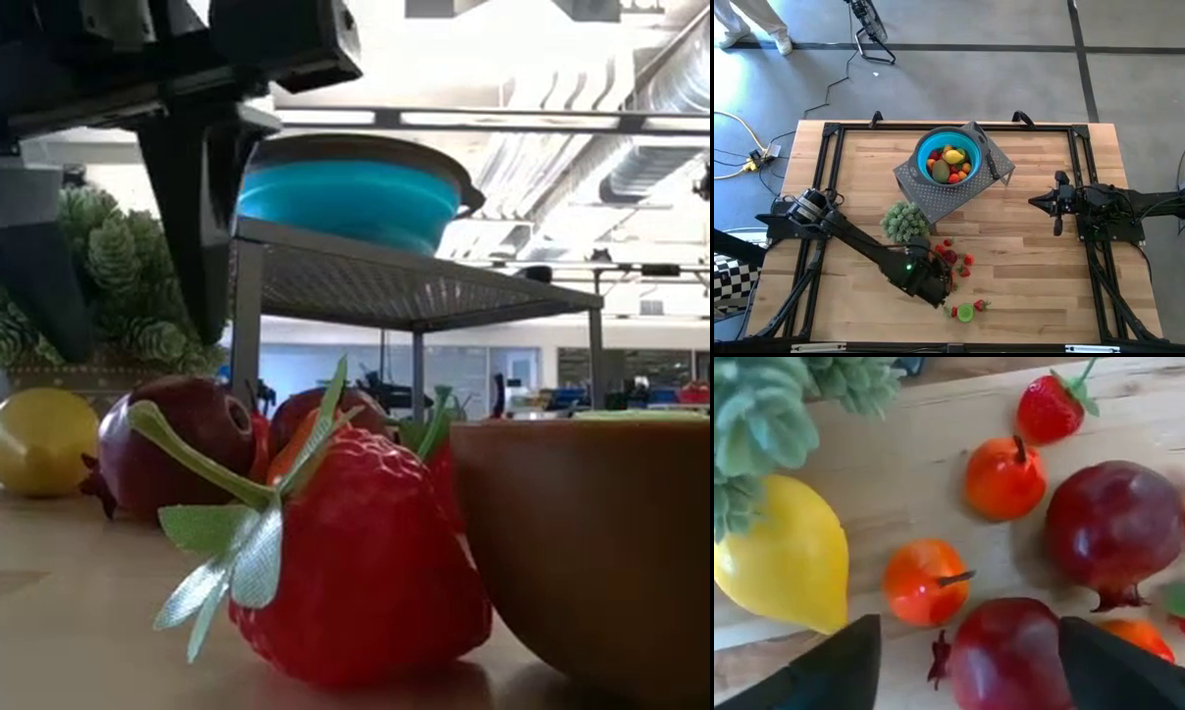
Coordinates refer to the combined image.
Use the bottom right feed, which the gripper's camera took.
Query: What side-to-side motion aligns the claw with the yellow lemon at <780, 554> in cm?
Result: left: 5.9
Query: gripper axis vs the fruit at <1117, 529>: inside 2.6 centimetres?
Result: no
Query: In the direction the gripper is pointing, how far off is the yellow lemon at <780, 554> in cm? Digits only.
Result: 2.5
Query: How far is the fruit at <1117, 529> beyond where the jaws currently end, along the gripper axis in cm? Digits only.
Result: 3.6
